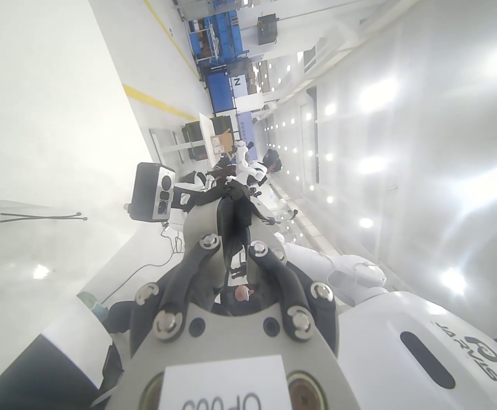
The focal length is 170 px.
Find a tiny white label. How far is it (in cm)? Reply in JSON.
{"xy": [254, 383], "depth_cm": 4.7}
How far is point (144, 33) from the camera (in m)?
2.236
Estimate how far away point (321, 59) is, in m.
4.868
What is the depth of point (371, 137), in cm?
408.2
